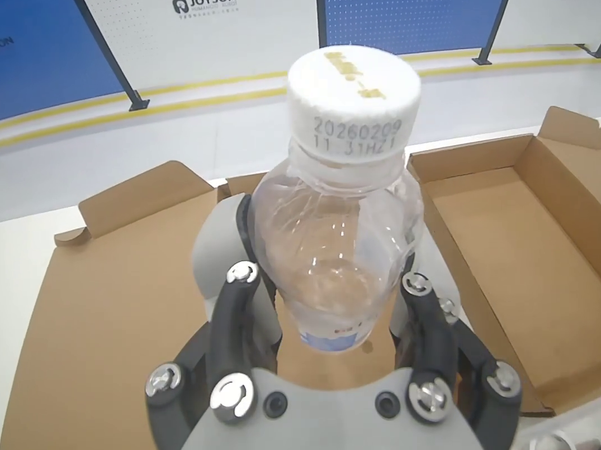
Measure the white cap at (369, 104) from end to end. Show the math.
Physical span ≈ 3.4 cm
Endpoints: (288, 104), (418, 104)
Span in pixels = 418 - 288 = 130 px
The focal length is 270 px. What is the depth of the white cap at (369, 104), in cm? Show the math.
Distance = focal length · physical span / span in pixels = 270 · 3.4 / 130 = 7.1 cm
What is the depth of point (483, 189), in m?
0.42
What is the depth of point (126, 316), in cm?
27.9
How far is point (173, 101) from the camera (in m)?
2.03
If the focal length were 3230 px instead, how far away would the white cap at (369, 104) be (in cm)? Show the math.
Distance = focal length · physical span / span in pixels = 3230 · 3.4 / 130 = 84.5 cm
